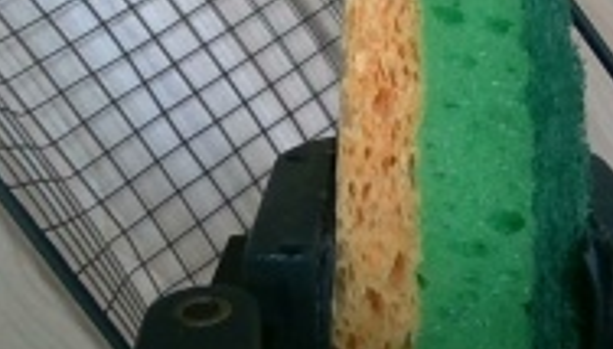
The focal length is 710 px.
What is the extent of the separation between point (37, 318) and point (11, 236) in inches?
1.15

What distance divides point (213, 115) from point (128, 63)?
3.6cm

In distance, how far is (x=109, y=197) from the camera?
0.849ft

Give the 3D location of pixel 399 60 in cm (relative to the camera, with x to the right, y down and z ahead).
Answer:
(1.1, -1.3, 8.1)

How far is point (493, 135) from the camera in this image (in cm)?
7.7

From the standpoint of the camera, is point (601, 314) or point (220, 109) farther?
point (220, 109)

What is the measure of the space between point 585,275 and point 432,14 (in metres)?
0.034

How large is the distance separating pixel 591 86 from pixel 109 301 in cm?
21.9

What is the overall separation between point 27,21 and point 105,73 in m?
0.032

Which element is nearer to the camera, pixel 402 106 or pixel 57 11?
pixel 402 106

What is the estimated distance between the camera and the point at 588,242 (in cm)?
7.7

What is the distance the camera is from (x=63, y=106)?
25.8cm

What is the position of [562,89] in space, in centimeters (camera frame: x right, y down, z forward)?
(2.9, -1.0, 7.9)

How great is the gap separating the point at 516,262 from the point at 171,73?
210 mm

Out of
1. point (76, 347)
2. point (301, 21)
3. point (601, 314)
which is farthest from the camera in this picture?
point (301, 21)

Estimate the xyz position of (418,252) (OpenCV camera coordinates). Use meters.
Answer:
(0.012, 0.008, 0.076)

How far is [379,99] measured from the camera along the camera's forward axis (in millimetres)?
80

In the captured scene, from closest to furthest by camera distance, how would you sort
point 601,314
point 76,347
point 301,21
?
1. point 601,314
2. point 76,347
3. point 301,21

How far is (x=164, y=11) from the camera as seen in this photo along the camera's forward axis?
26.8 centimetres

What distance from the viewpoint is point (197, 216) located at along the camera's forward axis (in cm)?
26.4

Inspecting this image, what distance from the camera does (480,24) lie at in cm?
8.1

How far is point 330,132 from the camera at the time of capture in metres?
0.277

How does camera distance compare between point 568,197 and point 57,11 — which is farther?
point 57,11
